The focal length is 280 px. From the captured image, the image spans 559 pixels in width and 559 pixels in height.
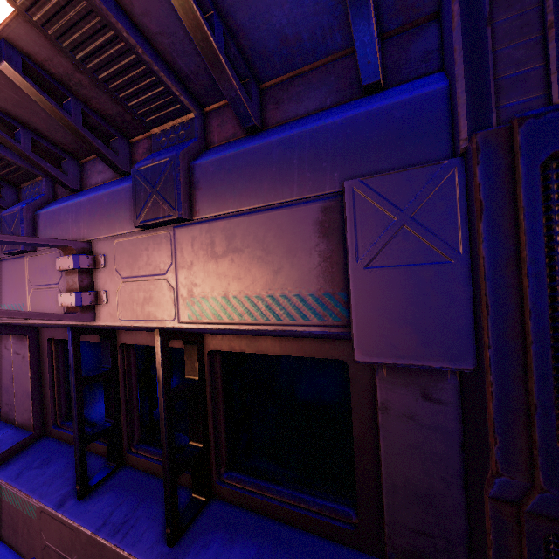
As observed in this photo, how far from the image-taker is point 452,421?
1.48 meters

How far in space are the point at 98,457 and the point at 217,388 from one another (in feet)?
6.03

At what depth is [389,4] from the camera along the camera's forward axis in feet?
4.01

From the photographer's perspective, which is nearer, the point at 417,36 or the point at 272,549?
the point at 417,36

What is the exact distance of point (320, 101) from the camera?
1485mm

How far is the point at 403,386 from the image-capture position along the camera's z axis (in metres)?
1.58

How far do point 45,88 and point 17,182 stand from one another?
1.45 metres

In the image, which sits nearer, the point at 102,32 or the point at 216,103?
the point at 102,32

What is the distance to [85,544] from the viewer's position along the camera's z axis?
2.29 meters

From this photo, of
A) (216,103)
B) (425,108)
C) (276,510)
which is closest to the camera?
(425,108)

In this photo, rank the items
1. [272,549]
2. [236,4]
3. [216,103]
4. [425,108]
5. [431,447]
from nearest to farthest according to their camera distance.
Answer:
[425,108], [236,4], [431,447], [216,103], [272,549]

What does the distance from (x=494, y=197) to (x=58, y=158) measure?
9.96 feet

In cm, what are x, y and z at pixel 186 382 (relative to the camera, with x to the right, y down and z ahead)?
(-78, 86, 234)

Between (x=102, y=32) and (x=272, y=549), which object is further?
(x=272, y=549)

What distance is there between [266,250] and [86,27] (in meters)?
1.36

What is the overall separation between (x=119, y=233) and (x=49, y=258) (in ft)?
3.23

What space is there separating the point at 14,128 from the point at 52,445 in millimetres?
3458

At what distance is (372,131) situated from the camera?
1.21 m

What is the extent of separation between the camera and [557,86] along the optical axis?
81 cm

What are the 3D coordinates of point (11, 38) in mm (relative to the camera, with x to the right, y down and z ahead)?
(-1444, -1298, 1508)

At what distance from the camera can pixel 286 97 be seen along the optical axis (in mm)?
1573

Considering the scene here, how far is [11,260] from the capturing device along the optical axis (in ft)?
8.99

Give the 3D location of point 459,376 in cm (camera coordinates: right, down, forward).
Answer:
(93, 50, 145)
